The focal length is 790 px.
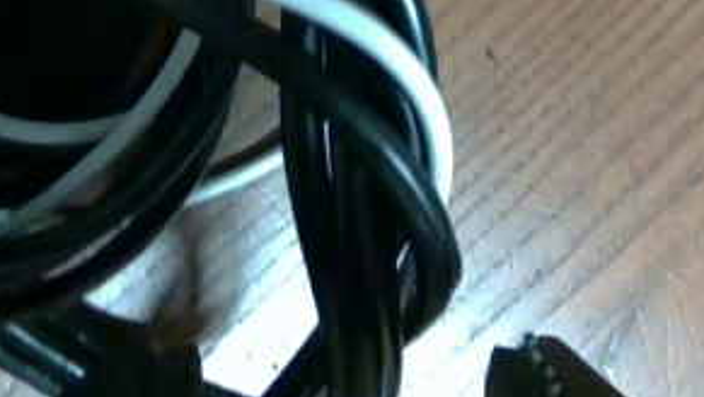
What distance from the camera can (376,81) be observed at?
0.08m

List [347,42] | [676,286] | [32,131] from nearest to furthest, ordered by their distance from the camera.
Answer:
1. [347,42]
2. [32,131]
3. [676,286]

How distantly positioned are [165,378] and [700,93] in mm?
139

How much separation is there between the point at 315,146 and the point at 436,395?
0.09m

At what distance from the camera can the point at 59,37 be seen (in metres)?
0.11

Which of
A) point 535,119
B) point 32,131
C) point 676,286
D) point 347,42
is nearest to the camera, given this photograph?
point 347,42

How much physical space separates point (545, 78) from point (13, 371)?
110 mm

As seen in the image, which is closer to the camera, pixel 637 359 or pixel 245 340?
pixel 245 340

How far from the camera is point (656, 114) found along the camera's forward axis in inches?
6.72

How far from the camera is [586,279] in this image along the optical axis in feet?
0.57

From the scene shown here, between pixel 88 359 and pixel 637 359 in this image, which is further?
pixel 637 359

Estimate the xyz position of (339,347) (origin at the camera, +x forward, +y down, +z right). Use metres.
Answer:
(0.098, 0.018, -0.002)

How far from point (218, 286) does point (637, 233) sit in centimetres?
9.3

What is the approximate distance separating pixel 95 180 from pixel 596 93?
10.5 cm

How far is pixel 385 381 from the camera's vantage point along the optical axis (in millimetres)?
102

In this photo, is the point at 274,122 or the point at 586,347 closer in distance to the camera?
the point at 274,122

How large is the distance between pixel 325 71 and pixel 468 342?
99 mm

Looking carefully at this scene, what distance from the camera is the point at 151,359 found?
0.274ft

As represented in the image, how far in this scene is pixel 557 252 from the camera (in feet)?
0.55

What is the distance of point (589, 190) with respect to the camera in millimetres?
168

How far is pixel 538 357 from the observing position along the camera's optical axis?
86mm

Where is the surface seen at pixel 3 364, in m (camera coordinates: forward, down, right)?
(0.123, 0.025, -0.053)

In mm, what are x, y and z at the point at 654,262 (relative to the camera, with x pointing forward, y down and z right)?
(180, 14, 68)
